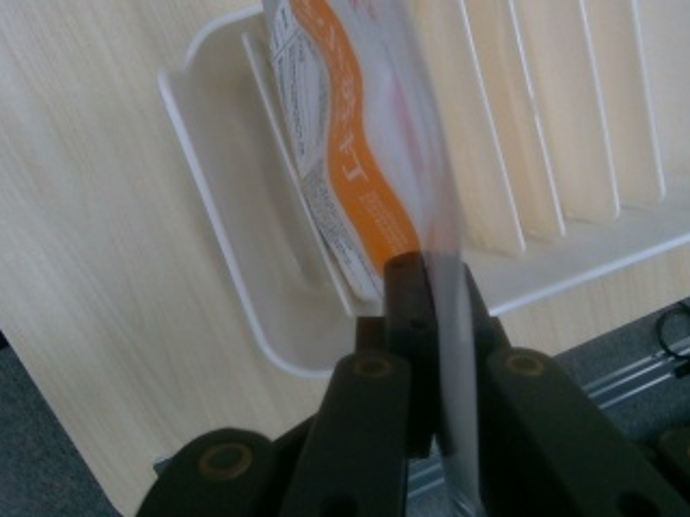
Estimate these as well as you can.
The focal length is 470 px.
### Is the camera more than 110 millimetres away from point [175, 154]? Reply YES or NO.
YES

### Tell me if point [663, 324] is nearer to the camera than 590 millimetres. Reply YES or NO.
NO

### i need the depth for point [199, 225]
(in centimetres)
~25.7 centimetres

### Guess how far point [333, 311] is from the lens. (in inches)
~10.5 inches

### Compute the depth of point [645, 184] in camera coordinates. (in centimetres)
~21.4 centimetres

